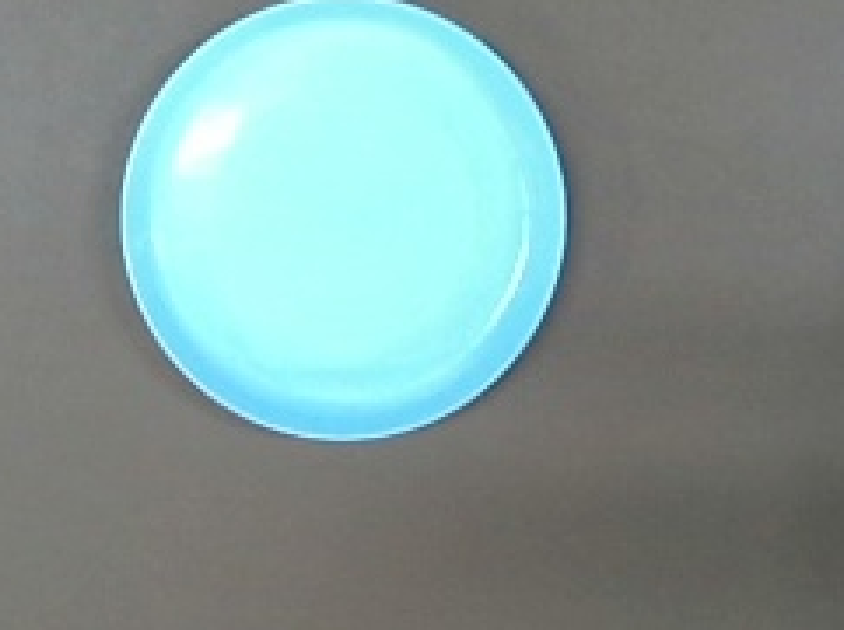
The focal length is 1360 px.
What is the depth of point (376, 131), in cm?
57.7
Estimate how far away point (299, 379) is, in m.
0.586
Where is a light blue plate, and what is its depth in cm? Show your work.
Location: (341, 190)
Endpoints: (124, 217), (565, 217)
Span in pixels = 565 - 124 = 441 px
True span: about 18.5 cm
Depth = focal length * true span / span in pixels = 1360 * 18.5 / 441 = 57.1 cm
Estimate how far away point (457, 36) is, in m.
0.562
